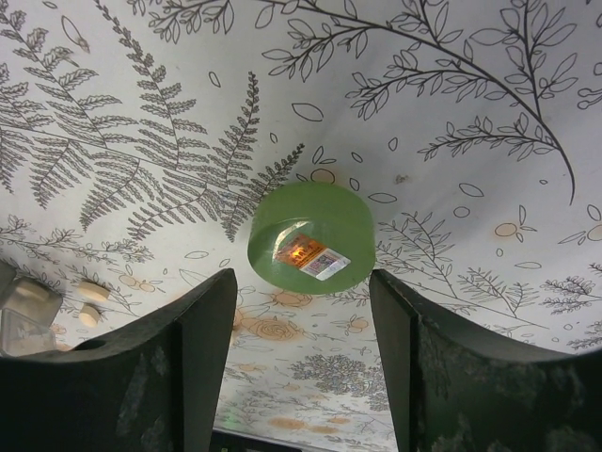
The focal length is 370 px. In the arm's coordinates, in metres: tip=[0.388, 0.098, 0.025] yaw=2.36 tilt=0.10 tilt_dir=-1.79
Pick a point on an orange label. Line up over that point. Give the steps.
Orange label: at (297, 251)
Going straight down, the gripper lands at: (300, 277)
Gap right in the image: about -0.001 m
Gap up in the image: about 0.018 m
Image right, in the arm's axes = (cos(yaw), sin(yaw)) = (cos(2.36), sin(2.36)) = (-0.710, 0.704)
Image up, in the arm's axes = (-sin(yaw), cos(yaw)) = (-0.704, -0.710)
Move = gap right * image right + gap up * image up = -0.001 * (-0.710, 0.704) + 0.018 * (-0.704, -0.710) = (-0.012, -0.013) m
New position = tip + move = (0.388, 0.098) + (-0.012, -0.013) = (0.376, 0.085) m
Length of the move = sqrt((-0.012)^2 + (-0.013)^2) = 0.018 m
Already lined up (within 0.02 m)? 0.018 < 0.02, so yes
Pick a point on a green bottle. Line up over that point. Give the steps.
Green bottle: at (312, 230)
Going straight down, the gripper lands at: (300, 277)
Gap right in the image: about 0.005 m
Gap up in the image: about 0.029 m
Image right, in the arm's axes = (cos(yaw), sin(yaw)) = (cos(2.36), sin(2.36)) = (-0.710, 0.704)
Image up, in the arm's axes = (-sin(yaw), cos(yaw)) = (-0.704, -0.710)
Move = gap right * image right + gap up * image up = 0.005 * (-0.710, 0.704) + 0.029 * (-0.704, -0.710) = (-0.024, -0.017) m
New position = tip + move = (0.388, 0.098) + (-0.024, -0.017) = (0.364, 0.081) m
Length of the move = sqrt((-0.024)^2 + (-0.017)^2) = 0.029 m
Already lined up (within 0.02 m)? 0.029 >= 0.02, so no
